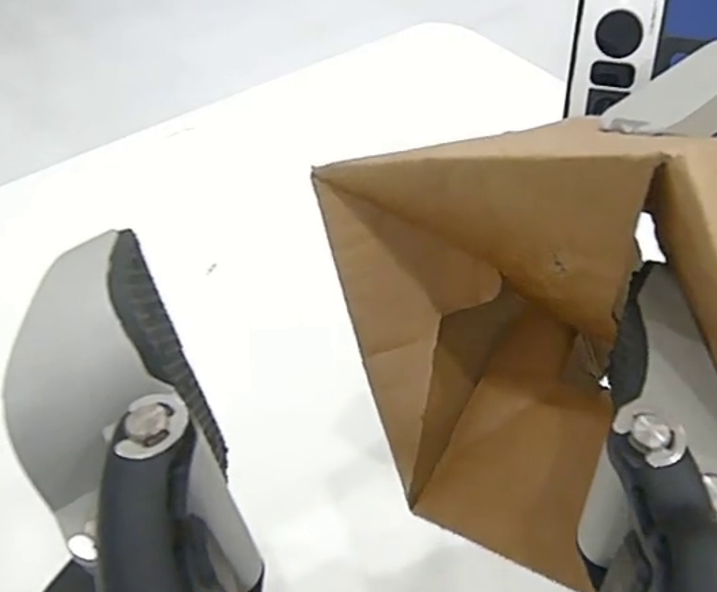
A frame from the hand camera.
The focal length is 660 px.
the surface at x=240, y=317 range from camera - 41.0 centimeters
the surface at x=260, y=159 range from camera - 51.3 centimeters
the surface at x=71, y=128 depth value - 158.0 centimeters
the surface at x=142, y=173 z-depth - 48.6 centimeters
